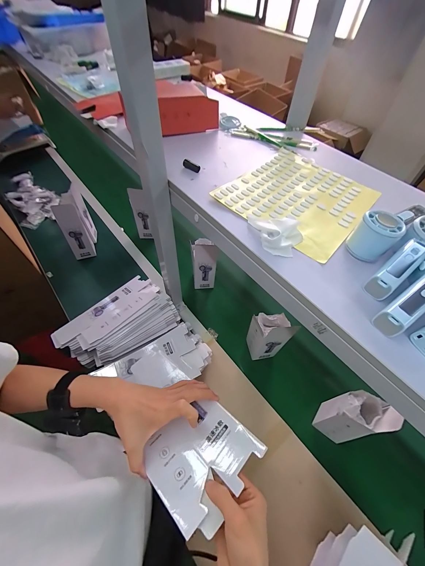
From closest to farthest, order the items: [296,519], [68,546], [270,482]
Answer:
[68,546], [296,519], [270,482]

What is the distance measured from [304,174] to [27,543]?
0.656 metres

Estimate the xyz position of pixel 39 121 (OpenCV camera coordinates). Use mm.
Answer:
(-1150, -1075, 1616)

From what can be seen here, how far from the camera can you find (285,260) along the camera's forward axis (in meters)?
0.384

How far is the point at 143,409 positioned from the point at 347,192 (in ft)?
1.761

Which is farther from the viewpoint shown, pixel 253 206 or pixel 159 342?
pixel 159 342

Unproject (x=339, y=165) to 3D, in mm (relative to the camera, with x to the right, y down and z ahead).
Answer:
(304, -283, 581)

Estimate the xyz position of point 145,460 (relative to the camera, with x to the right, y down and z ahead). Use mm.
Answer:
(-100, 266, 364)

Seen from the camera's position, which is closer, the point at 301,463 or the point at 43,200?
the point at 301,463

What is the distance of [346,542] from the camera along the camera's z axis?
1.316ft

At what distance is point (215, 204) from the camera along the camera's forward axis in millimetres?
453

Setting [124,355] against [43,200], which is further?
[43,200]

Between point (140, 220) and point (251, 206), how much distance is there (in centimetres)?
64.4

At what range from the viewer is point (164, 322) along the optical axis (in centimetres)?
70.2

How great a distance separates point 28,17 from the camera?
82.0 cm

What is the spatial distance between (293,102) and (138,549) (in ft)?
3.009

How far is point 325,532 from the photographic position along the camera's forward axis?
19.83 inches

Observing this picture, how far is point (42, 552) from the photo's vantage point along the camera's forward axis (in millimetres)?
225

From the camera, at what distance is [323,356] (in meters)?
0.739

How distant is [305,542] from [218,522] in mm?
367

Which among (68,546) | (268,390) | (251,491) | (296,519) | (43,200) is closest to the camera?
(68,546)

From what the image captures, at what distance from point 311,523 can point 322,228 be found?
24.37 inches

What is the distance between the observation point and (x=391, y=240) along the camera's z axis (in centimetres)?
34.3
